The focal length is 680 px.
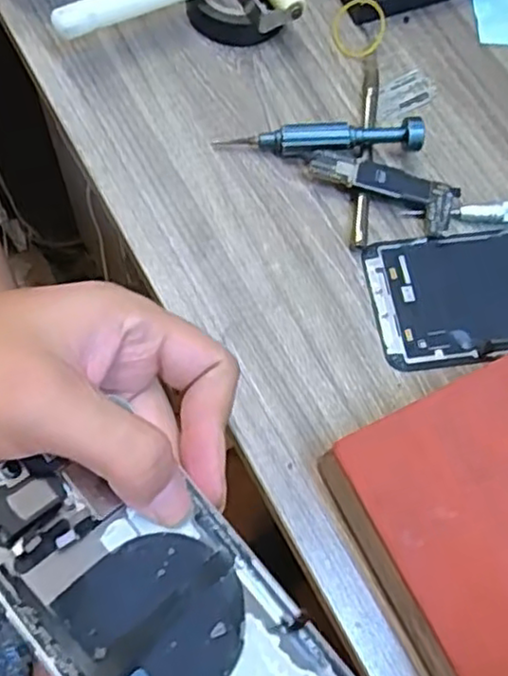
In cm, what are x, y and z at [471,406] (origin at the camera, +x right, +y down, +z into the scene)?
(8.9, 2.8, 27.9)

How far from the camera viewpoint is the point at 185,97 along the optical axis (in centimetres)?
36.8

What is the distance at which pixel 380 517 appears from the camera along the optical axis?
26.2cm

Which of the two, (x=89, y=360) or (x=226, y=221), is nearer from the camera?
(x=89, y=360)

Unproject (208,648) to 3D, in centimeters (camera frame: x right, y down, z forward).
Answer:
(-1.5, 10.1, 22.3)

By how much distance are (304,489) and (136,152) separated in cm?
19.0

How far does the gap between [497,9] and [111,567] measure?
1.237 feet

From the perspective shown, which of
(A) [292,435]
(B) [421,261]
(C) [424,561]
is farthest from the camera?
(B) [421,261]

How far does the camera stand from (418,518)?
0.263m

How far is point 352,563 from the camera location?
0.291 metres

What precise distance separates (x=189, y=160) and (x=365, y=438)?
0.572 feet

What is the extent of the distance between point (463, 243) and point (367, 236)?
0.051 metres

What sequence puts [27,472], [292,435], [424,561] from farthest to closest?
1. [292,435]
2. [424,561]
3. [27,472]

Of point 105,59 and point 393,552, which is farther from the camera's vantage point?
point 105,59

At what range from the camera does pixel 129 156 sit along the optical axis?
35.2cm

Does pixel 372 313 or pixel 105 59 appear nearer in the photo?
pixel 372 313

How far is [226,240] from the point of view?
0.339m

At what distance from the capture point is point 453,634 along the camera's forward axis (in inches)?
9.77

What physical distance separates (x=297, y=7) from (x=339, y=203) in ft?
0.350

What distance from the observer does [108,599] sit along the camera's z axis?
0.219 meters

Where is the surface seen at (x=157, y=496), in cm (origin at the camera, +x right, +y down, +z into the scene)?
(-3.2, 5.3, 22.7)

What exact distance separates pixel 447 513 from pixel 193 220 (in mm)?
182

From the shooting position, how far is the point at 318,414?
31.4 cm
